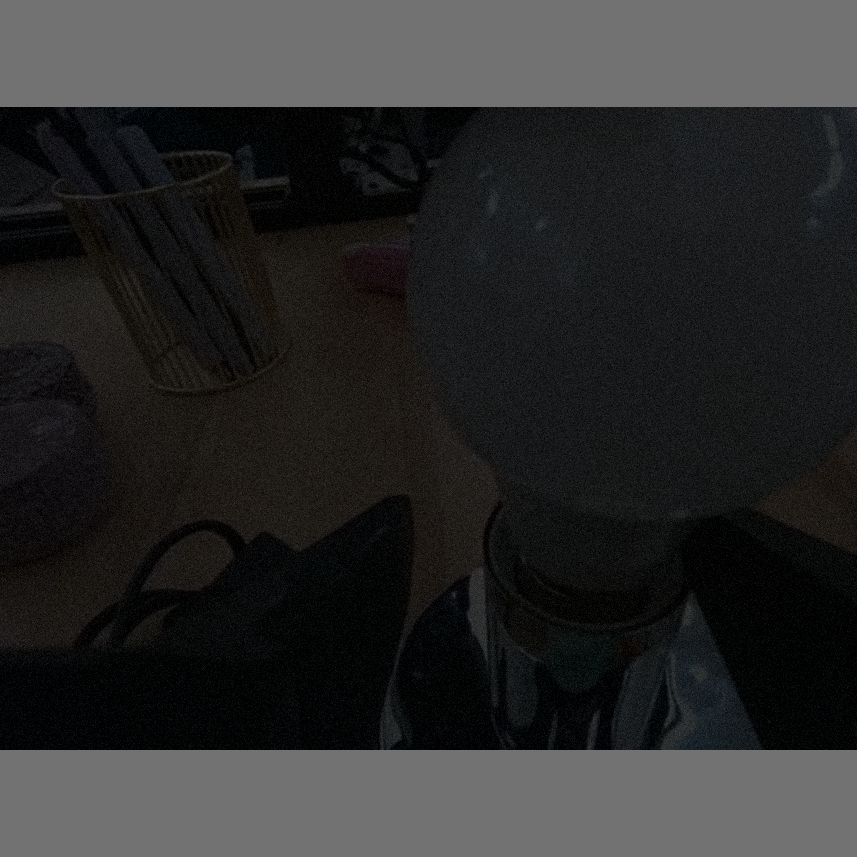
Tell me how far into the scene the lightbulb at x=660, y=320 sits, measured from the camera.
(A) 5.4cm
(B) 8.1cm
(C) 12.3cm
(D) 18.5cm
A
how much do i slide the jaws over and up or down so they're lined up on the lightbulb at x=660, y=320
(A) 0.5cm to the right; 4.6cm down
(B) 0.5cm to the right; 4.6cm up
B
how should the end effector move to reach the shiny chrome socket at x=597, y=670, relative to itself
0.7cm to the right; 2.0cm down; 1.4cm back
